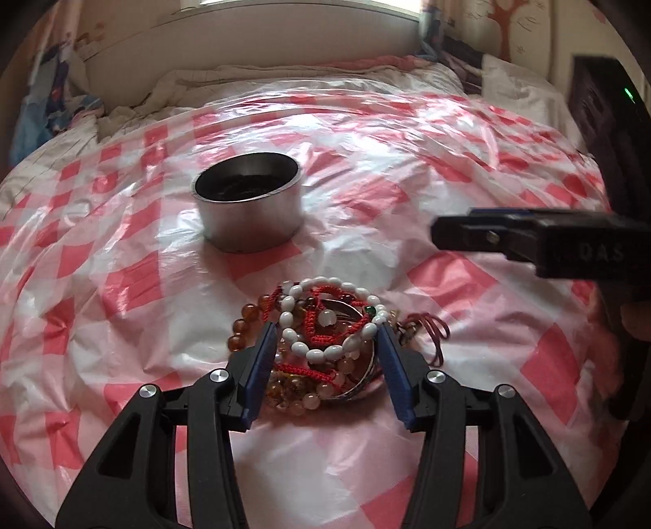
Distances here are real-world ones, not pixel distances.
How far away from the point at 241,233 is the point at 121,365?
0.433 ft

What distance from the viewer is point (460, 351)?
0.401 ft

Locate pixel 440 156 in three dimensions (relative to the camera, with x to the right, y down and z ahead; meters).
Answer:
(0.147, -0.136, 0.270)

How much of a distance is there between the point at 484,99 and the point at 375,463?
127.5cm

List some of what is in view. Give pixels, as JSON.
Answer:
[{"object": "red cord", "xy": [317, 332]}]

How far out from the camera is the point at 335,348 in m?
0.112

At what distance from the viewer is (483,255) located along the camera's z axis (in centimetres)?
17.7

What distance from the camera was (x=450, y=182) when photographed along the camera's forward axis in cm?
23.1

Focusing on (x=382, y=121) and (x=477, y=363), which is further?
(x=382, y=121)

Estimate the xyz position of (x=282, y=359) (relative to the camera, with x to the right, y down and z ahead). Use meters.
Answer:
(-0.021, 0.047, 0.118)

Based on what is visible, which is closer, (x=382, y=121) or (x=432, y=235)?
(x=432, y=235)

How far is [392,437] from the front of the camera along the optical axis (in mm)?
97

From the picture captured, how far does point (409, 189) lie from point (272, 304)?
17.4 cm

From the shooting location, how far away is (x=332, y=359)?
0.361 ft

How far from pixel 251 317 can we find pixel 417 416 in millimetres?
105

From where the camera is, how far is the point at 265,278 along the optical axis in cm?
17.4

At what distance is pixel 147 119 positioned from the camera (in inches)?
22.10
